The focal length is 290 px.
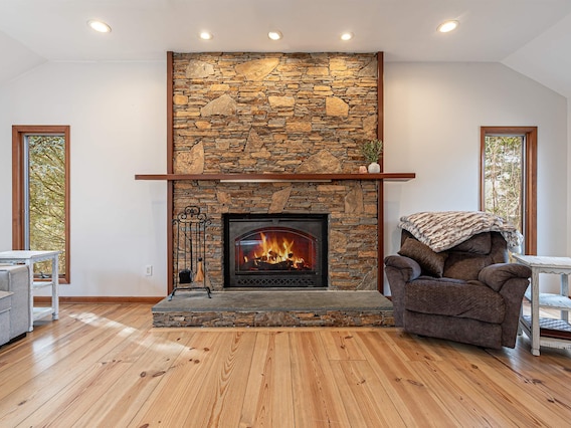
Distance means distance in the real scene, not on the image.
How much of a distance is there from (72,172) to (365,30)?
3465 millimetres

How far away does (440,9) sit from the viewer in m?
2.52

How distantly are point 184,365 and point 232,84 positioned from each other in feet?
8.98

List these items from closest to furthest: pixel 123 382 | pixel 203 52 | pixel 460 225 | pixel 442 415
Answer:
pixel 442 415 < pixel 123 382 < pixel 460 225 < pixel 203 52

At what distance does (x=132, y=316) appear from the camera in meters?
2.89

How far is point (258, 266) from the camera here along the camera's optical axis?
3.31 meters

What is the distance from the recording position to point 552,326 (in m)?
2.19

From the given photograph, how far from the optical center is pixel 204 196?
10.5ft

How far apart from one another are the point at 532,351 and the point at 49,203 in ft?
16.0

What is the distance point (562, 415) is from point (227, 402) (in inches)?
68.9

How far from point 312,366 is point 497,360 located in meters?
1.33

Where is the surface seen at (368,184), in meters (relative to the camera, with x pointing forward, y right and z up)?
(3.21, 0.91, 0.33)

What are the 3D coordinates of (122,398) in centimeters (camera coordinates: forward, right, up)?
(162, -92, -103)

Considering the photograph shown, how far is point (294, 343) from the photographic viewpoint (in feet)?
7.61

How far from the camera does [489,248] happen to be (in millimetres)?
2558

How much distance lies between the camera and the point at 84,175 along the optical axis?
3270 millimetres

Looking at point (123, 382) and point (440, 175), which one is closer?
point (123, 382)

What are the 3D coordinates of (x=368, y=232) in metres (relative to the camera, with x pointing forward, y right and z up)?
(3.20, 0.91, -0.20)

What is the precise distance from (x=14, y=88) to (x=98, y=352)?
3162 millimetres

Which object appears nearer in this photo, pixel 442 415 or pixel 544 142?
pixel 442 415

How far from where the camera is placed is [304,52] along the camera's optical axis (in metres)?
3.19

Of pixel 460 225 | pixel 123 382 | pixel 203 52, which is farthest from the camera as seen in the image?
pixel 203 52

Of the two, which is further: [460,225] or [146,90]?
[146,90]
